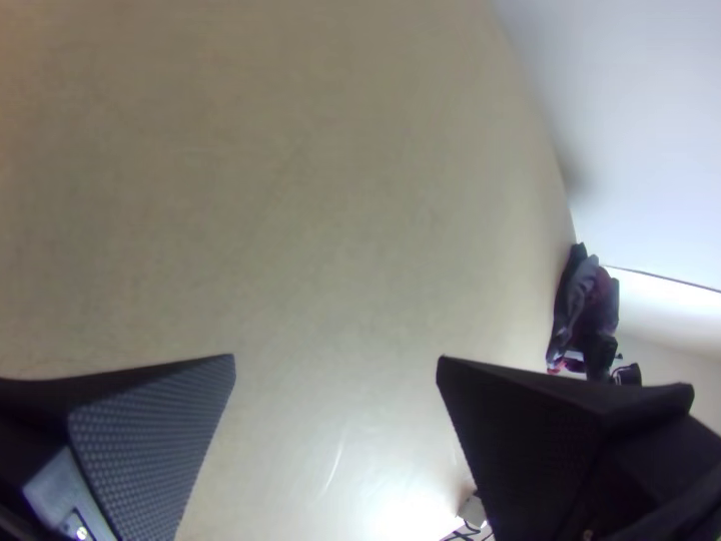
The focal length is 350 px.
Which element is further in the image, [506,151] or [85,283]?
[506,151]

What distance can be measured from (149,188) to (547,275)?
650mm

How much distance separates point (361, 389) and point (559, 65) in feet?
2.03

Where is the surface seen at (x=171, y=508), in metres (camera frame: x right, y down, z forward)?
(-0.045, 0.058, 0.060)

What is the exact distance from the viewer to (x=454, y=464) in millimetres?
440

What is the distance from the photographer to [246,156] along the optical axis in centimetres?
15.8

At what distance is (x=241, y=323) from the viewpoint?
0.17 m

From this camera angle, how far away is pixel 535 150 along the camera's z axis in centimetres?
45.9

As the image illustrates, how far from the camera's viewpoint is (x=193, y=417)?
2.91 inches

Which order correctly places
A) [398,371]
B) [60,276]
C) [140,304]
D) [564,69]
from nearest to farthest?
[60,276] < [140,304] < [398,371] < [564,69]

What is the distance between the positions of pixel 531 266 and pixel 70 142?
56.5 centimetres

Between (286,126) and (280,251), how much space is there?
6.8 cm

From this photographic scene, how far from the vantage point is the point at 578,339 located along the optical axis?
2.267 ft

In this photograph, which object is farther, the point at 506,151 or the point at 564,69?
the point at 564,69

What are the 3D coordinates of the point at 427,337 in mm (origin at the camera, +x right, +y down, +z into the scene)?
(60, 60, 304)

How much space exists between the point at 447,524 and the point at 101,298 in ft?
2.27

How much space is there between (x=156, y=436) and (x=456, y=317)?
314 millimetres

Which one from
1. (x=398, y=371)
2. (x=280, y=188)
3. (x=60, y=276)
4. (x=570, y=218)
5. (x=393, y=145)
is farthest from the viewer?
(x=570, y=218)

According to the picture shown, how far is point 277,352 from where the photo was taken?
0.625ft

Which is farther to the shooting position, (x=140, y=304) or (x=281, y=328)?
(x=281, y=328)

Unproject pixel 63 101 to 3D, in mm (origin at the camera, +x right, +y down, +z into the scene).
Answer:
(-119, -71, 89)

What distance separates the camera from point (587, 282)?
668 millimetres

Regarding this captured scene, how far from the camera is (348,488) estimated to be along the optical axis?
10.47 inches
